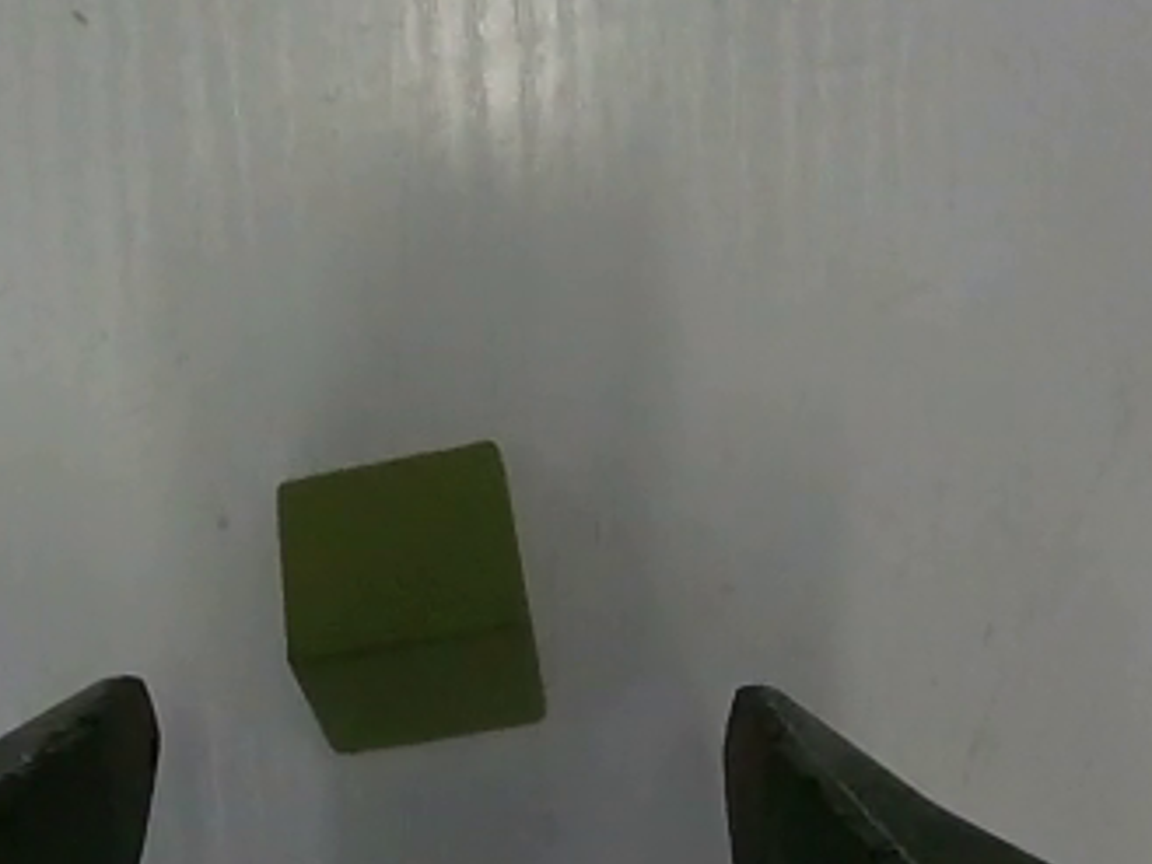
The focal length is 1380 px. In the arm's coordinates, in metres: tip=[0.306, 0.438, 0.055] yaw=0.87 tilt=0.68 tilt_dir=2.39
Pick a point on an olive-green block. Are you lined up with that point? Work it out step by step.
Olive-green block: at (404, 575)
Spot straight below the gripper: (432, 670)
Gap right in the picture: about -0.003 m
Gap up in the picture: about 0.010 m
Picture right, in the arm's axes = (cos(yaw), sin(yaw)) = (cos(0.87), sin(0.87)) = (0.645, 0.764)
Picture up, in the arm's axes = (-sin(yaw), cos(yaw)) = (-0.764, 0.645)
Move = gap right * picture right + gap up * picture up = -0.003 * (0.645, 0.764) + 0.010 * (-0.764, 0.645) = (-0.010, 0.004) m
Goal = tip + move = (0.306, 0.438) + (-0.010, 0.004) = (0.296, 0.442) m
Length of the move = sqrt((-0.010)^2 + 0.004^2) = 0.011 m
Lined up (within 0.02 m)? 0.011 < 0.02, so yes
